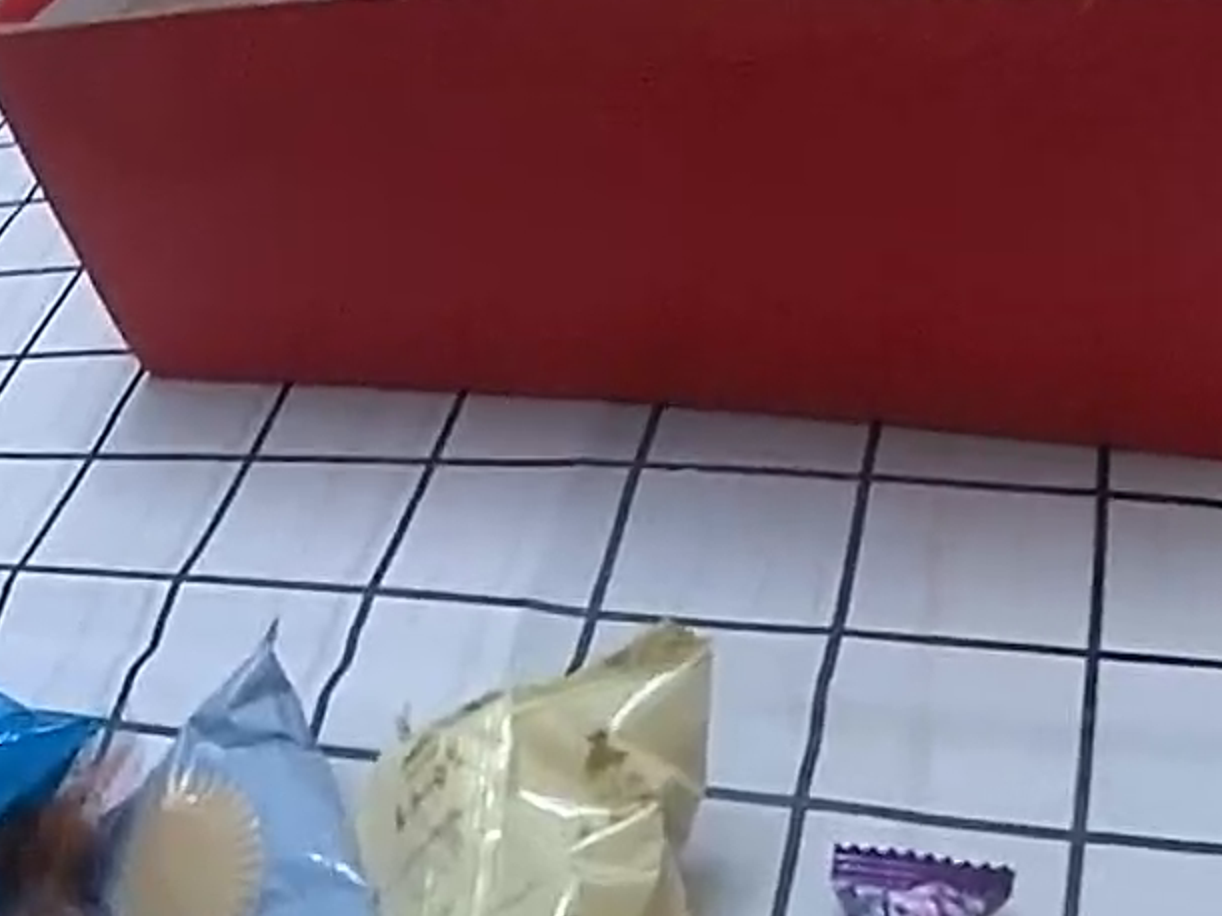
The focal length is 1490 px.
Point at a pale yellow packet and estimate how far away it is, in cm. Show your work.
Pixel: (519, 837)
Edge pixels: (380, 912), (690, 907)
Size in the image = √((690 − 380)² + (912 − 907)²) = 310 px
Physical size ≈ 4.7 cm
Depth = focal length × physical size / size in the image = 1490 × 4.7 / 310 = 22.6 cm
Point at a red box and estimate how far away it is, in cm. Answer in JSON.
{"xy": [741, 169], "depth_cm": 25.1}
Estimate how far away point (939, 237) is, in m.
0.249
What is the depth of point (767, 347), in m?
0.289
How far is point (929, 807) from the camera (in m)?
0.245
